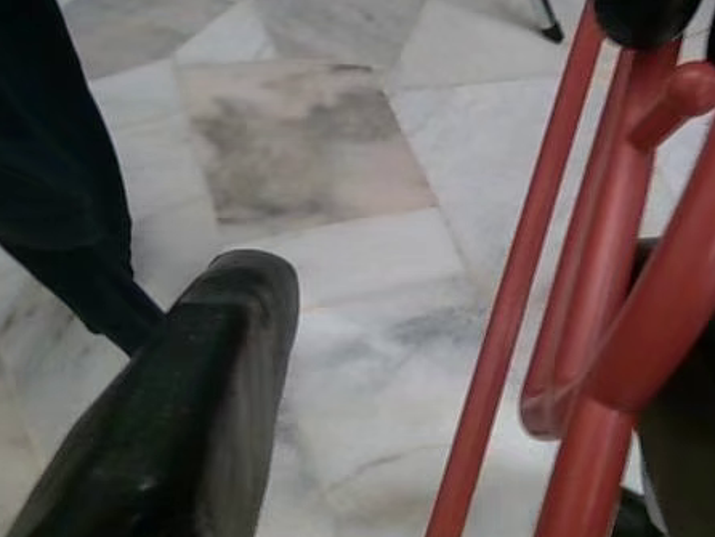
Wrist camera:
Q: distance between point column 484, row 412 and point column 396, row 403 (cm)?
67.4 centimeters
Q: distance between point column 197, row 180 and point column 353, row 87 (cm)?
28.7 centimeters
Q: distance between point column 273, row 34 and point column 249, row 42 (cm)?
4.3 centimeters
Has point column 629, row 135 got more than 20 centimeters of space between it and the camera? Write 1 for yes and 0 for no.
0
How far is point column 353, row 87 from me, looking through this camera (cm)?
104.2 centimeters
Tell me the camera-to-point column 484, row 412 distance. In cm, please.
15.3 centimeters
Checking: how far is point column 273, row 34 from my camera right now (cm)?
111.5 centimeters
